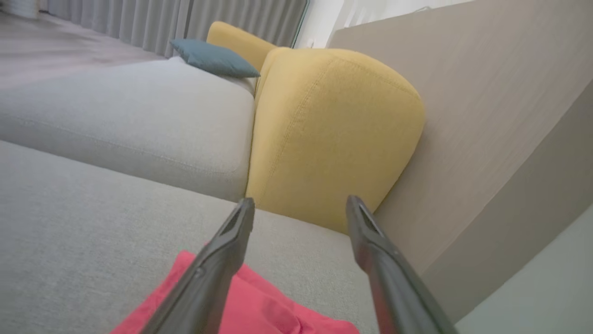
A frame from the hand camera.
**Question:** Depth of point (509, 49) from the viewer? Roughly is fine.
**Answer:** Looking through the camera, point (509, 49) is about 0.39m away.

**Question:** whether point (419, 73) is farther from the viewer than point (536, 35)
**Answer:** yes

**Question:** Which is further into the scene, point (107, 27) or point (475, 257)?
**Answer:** Comparing how far point (107, 27) and point (475, 257) are from the camera, the farther is point (107, 27).

